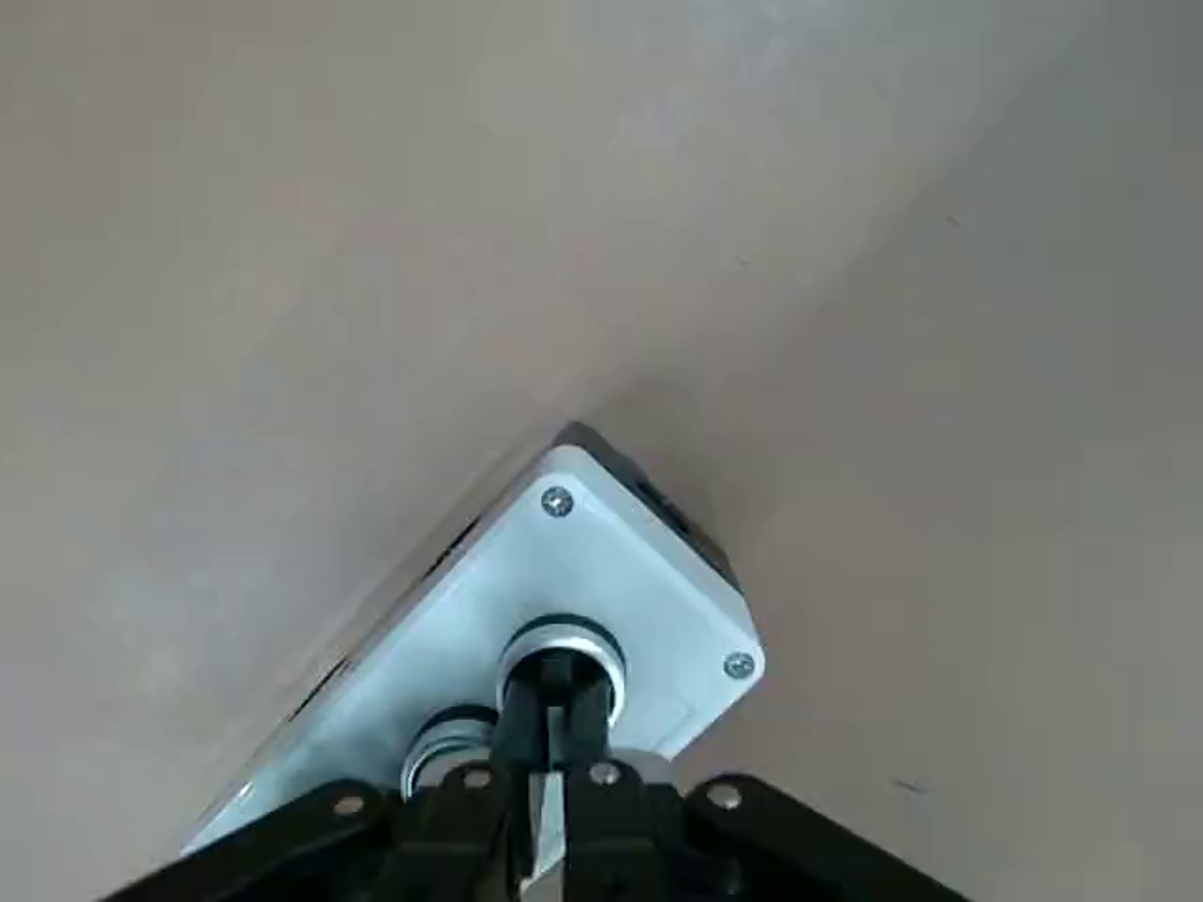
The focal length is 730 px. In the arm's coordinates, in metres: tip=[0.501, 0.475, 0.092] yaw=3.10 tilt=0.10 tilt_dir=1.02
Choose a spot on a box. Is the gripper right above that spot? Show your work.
Box: pixel (628, 564)
Spot straight below the gripper: (590, 573)
Gap right in the image ≈ 0.013 m
Gap up in the image ≈ 0.028 m
Image right, in the arm's axes = (cos(yaw), sin(yaw)) = (cos(3.10), sin(3.10)) = (-0.999, 0.042)
Image up, in the arm's axes = (-sin(yaw), cos(yaw)) = (-0.042, -0.999)
Move = gap right × image right + gap up × image up = 0.013 × (-0.999, 0.042) + 0.028 × (-0.042, -0.999) = (-0.014, -0.027) m
Goal = tip + move = (0.501, 0.475) + (-0.014, -0.027) = (0.487, 0.448) m
Length of the move = √((-0.014)² + (-0.027)²) = 0.030 m
Lined up (within 0.02 m)? 0.030 ≥ 0.02, so no
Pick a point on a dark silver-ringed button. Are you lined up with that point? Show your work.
Dark silver-ringed button: pixel (587, 649)
Spot straight below the gripper: (590, 573)
Gap right in the image ≈ 0.004 m
Gap up in the image ≈ 0.012 m (as if seen from straight overhead; perspective puts the point's pixel below the landing spot)
Image right, in the arm's axes = (cos(yaw), sin(yaw)) = (cos(3.10), sin(3.10)) = (-0.999, 0.042)
Image up, in the arm's axes = (-sin(yaw), cos(yaw)) = (-0.042, -0.999)
Move = gap right × image right + gap up × image up = 0.004 × (-0.999, 0.042) + 0.012 × (-0.042, -0.999) = (-0.005, -0.012) m
Goal = tip + move = (0.501, 0.475) + (-0.005, -0.012) = (0.496, 0.463) m
Length of the move = √((-0.005)² + (-0.012)²) = 0.013 m
Lined up (within 0.02 m)? 0.013 < 0.02, so yes
